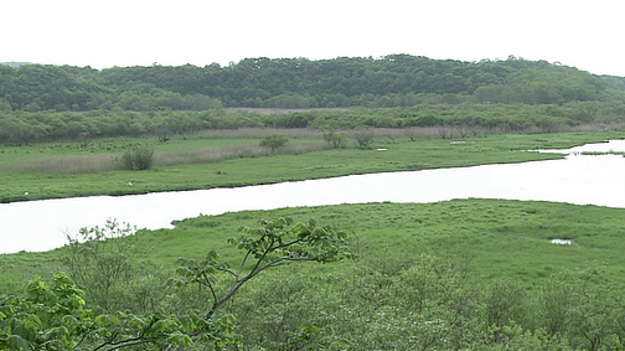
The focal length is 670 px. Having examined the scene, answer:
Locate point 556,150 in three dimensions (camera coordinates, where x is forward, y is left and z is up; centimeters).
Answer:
(7812, -2839, 289)

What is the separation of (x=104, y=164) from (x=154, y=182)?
37.8ft

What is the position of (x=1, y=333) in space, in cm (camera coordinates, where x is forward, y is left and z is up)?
(457, 209, -106)

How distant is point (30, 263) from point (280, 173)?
32.4 meters

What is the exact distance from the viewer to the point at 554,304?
16709mm

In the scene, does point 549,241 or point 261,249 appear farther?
point 549,241

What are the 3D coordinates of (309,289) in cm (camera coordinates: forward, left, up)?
(1346, 6, -228)

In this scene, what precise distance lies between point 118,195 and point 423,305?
3646 cm

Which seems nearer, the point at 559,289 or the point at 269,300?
the point at 269,300

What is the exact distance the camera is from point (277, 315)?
1207cm

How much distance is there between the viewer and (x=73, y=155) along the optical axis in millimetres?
69870

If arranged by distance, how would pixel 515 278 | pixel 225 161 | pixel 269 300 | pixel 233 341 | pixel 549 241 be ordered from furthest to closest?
pixel 225 161 → pixel 549 241 → pixel 515 278 → pixel 269 300 → pixel 233 341

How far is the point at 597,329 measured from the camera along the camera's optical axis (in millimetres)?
15162

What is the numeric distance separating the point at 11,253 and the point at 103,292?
16.2 m

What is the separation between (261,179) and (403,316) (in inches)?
1686

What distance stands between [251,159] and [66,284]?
6339 centimetres

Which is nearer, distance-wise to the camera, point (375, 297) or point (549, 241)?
point (375, 297)

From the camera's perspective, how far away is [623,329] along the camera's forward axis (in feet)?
50.6

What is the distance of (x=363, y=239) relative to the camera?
1161 inches

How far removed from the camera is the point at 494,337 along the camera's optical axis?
14.5 meters

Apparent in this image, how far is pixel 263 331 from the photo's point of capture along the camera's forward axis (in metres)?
12.3

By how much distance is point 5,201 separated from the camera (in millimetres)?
44486

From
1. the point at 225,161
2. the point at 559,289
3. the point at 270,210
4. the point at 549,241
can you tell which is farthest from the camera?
the point at 225,161
